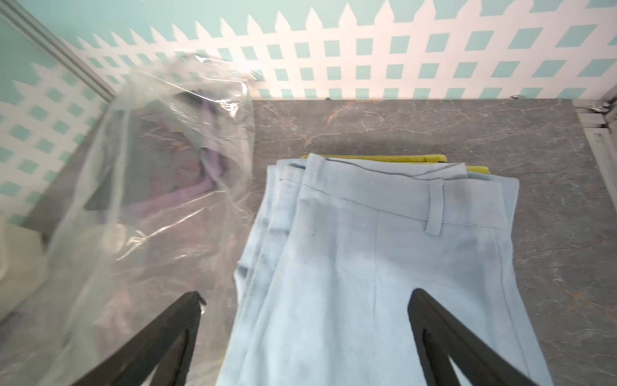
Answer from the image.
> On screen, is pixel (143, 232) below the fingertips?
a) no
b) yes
a) no
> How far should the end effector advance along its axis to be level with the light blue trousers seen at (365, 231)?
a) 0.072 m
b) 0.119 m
b) 0.119 m
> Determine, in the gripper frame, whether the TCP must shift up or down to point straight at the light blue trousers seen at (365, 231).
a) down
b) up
a) down
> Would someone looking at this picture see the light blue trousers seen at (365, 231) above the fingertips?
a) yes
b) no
a) yes
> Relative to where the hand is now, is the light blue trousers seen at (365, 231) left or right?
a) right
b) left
a) right
